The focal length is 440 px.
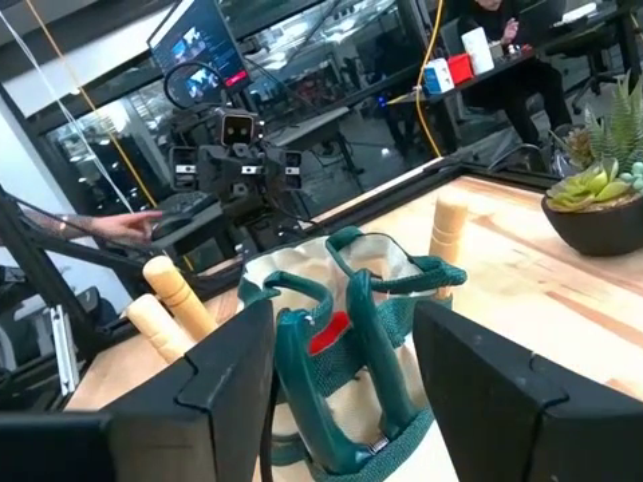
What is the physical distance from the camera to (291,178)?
0.617 metres

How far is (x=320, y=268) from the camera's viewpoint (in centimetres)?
32.3

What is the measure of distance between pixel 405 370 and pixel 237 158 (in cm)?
44.8

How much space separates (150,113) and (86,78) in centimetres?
51.4

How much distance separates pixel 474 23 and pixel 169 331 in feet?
10.016

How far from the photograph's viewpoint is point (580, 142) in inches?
16.20

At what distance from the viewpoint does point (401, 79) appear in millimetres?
3747

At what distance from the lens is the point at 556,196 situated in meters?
0.402

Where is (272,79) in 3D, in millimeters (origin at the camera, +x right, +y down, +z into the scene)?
(-403, -1317, 3543)

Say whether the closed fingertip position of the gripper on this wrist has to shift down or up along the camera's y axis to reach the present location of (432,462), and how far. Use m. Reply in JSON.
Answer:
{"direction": "down", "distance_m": 0.127}

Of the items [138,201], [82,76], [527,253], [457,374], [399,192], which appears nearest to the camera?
[457,374]

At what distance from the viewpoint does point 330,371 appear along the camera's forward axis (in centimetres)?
18.1

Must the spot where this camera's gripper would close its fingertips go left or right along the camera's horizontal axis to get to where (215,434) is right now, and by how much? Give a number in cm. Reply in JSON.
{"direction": "left", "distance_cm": 2.2}

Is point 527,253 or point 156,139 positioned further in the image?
point 156,139

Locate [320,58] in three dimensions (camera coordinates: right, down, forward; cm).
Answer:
(-0.9, -149.5, 355.8)

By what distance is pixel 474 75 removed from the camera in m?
2.338

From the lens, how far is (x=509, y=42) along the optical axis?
2459mm

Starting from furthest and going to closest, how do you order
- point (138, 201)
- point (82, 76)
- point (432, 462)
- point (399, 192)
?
1. point (138, 201)
2. point (82, 76)
3. point (399, 192)
4. point (432, 462)

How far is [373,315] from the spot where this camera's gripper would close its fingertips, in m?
0.070

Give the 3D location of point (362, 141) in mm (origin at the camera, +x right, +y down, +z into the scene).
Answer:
(360, -889, 3902)

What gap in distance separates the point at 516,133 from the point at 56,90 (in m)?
3.494

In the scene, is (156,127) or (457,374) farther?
(156,127)

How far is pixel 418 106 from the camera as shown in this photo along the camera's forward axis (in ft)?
8.149

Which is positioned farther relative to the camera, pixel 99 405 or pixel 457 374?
pixel 99 405

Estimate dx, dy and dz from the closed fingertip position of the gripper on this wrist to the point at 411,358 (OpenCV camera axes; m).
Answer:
(0.033, 0.035, 0.089)

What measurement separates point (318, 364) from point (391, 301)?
0.048m

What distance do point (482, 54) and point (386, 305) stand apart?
8.212ft
